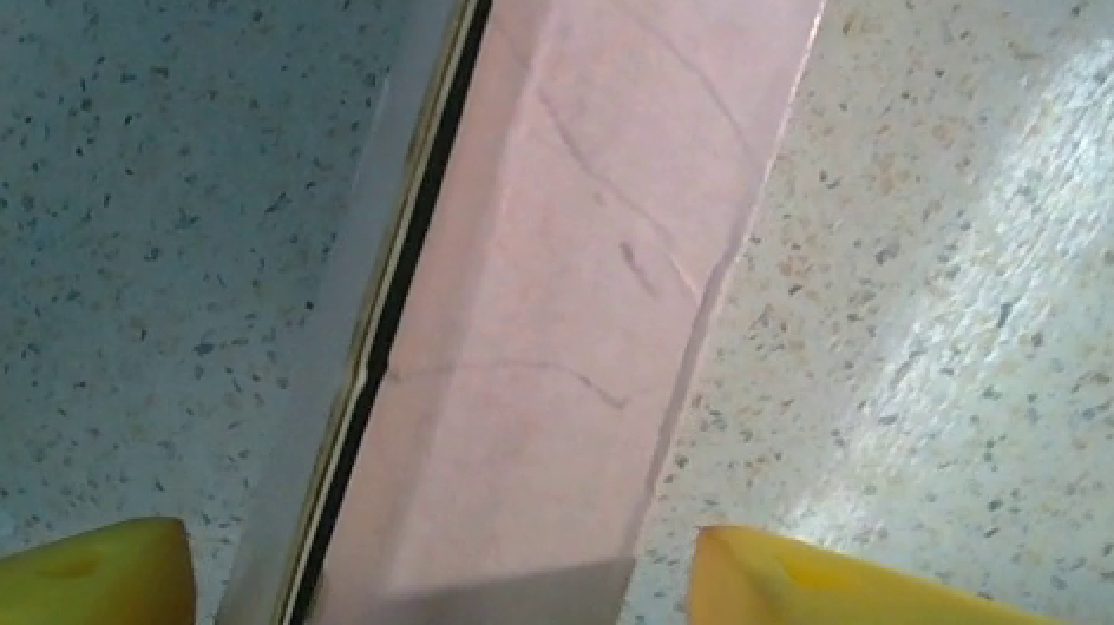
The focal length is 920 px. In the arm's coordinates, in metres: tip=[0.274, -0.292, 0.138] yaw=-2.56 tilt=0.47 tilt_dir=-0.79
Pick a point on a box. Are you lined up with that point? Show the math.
Box: pixel (617, 215)
Going straight down, the gripper lands at: (439, 574)
Gap right in the image ≈ 0.016 m
Gap up in the image ≈ 0.036 m
Image right, in the arm's axes = (cos(yaw), sin(yaw)) = (cos(-2.56), sin(-2.56)) = (-0.836, -0.549)
Image up, in the arm's axes = (-sin(yaw), cos(yaw)) = (0.549, -0.836)
Move = gap right × image right + gap up × image up = 0.016 × (-0.836, -0.549) + 0.036 × (0.549, -0.836) = (0.006, -0.039) m
Goal = tip + move = (0.274, -0.292) + (0.006, -0.039) = (0.280, -0.331) m
Distance to move = √(0.006² + (-0.039)²) = 0.039 m
Lined up (within 0.02 m)? 0.039 ≥ 0.02, so no
